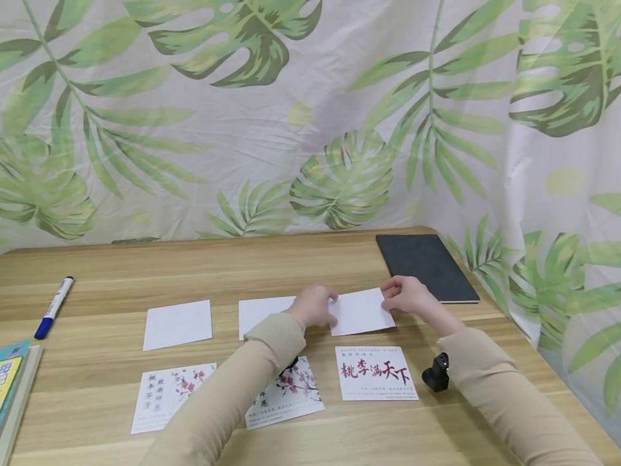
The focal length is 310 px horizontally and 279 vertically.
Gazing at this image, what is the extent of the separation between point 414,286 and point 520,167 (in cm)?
27.2

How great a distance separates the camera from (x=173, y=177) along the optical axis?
627 mm

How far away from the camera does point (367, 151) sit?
2.174ft

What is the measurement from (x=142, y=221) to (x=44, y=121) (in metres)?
0.265

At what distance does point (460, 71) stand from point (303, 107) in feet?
0.939

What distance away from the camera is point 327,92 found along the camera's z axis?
1.848 feet

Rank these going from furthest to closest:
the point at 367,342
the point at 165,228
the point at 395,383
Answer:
the point at 165,228 > the point at 367,342 > the point at 395,383

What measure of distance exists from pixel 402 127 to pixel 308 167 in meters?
0.203

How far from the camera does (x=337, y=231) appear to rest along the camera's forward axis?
77.9cm

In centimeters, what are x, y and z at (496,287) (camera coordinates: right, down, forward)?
(36.7, 12.0, 65.0)

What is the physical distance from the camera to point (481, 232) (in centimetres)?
68.8

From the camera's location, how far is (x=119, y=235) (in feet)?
2.252

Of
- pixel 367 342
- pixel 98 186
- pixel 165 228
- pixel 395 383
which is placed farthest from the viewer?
pixel 165 228

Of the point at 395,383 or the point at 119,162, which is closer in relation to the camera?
the point at 395,383

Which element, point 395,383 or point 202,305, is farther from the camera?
point 202,305

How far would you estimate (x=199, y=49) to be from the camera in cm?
49.1

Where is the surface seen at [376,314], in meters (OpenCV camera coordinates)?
(0.114, 0.160, 0.563)

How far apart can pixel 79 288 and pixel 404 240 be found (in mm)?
704

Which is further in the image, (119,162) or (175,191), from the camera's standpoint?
(175,191)

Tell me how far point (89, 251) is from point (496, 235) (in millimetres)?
859

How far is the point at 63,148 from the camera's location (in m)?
0.530

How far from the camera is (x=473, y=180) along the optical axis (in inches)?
26.42

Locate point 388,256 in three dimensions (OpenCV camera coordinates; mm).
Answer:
(169, 57, 703)
